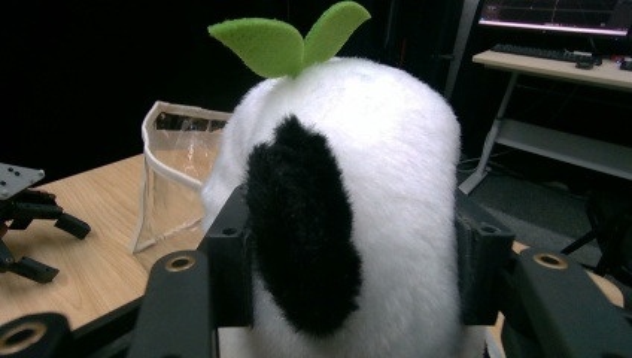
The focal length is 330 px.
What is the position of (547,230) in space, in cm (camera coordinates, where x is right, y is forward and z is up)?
(110.9, 153.6, -24.6)

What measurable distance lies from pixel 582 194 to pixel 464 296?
227.1 cm

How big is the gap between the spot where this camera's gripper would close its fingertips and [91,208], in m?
0.54

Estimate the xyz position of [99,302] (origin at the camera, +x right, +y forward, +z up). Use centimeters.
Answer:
(-24.7, 36.7, -14.1)

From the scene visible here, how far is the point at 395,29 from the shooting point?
6.410 feet

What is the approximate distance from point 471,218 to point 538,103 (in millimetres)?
2031

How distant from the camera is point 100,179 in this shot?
583mm

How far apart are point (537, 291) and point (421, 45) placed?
207.4cm

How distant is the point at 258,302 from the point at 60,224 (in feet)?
1.60

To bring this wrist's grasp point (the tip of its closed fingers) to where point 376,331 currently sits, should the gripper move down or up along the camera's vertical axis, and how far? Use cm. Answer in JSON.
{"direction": "down", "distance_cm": 2.6}

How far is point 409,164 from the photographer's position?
73 mm

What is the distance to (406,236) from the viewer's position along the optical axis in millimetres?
69

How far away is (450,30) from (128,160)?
1.84 meters

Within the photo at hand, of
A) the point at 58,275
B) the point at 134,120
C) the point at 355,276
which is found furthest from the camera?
the point at 134,120

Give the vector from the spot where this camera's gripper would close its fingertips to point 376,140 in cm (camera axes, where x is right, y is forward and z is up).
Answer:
(0.5, -3.9, 1.5)

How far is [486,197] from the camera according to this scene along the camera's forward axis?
1757 millimetres

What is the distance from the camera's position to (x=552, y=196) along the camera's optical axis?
180.0 centimetres

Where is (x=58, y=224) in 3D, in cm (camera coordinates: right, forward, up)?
(-34.5, 43.2, -6.1)

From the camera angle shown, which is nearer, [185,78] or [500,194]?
[185,78]

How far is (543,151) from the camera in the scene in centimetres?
167.8

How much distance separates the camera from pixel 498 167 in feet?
6.53

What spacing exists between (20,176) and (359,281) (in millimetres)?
453

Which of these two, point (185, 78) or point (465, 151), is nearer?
point (185, 78)

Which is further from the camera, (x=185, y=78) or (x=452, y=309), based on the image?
(x=185, y=78)

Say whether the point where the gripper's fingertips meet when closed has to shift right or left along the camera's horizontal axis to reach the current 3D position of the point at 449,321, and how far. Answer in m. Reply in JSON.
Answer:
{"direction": "right", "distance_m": 0.021}

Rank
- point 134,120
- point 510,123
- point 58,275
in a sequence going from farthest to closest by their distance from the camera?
1. point 510,123
2. point 134,120
3. point 58,275

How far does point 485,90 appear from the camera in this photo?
186.5 centimetres
